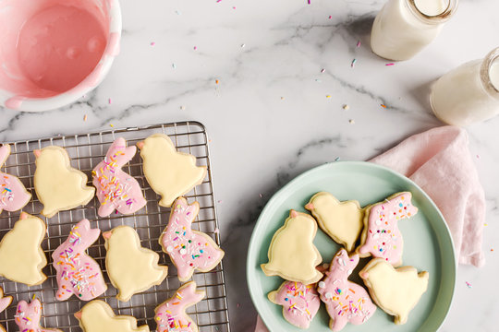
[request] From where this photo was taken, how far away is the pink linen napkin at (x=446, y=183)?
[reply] About 742mm.
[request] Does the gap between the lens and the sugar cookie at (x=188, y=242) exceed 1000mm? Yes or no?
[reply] No.
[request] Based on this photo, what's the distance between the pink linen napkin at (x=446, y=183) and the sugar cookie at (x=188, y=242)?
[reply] About 292mm.
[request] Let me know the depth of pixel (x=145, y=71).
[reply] About 770mm.
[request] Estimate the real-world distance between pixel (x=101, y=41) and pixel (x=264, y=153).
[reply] About 220mm.
